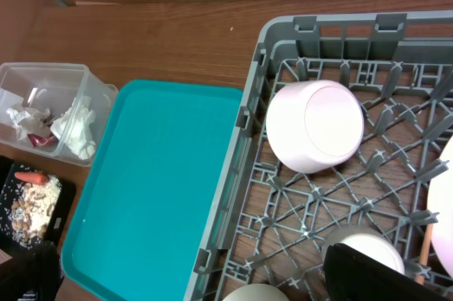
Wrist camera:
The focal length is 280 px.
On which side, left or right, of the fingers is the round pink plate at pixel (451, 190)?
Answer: In the photo, the round pink plate at pixel (451, 190) is found to the right of the gripper.
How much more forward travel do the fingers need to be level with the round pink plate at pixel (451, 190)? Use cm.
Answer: Looking down the gripper's axis, the fingertips are behind the round pink plate at pixel (451, 190) by 19 centimeters.
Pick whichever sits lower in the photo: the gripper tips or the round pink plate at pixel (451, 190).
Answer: In the photo, the gripper tips appear lower than the round pink plate at pixel (451, 190).
